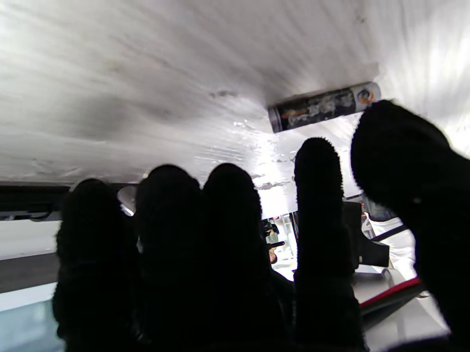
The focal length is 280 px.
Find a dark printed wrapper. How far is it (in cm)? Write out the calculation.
Position in the image: (324, 106)
Edges: (269, 119), (380, 91)
Span in pixels = sqrt((380 - 269)^2 + (119 - 91)^2) = 114 px
Physical span ≈ 4.3 cm
Depth = focal length * physical span / span in pixels = 280 * 4.3 / 114 = 10.6 cm
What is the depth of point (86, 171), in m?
0.131
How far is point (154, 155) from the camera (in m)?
0.130
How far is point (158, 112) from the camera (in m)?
0.092
